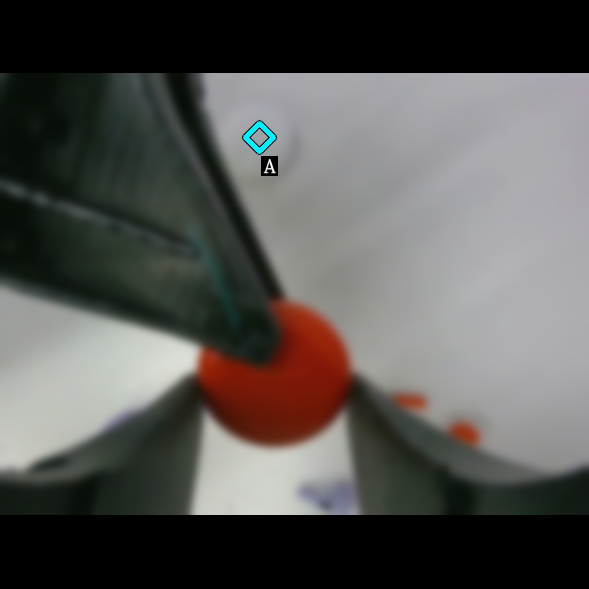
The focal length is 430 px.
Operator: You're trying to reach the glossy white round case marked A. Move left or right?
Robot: left
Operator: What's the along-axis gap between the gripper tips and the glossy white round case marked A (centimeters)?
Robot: 18.8
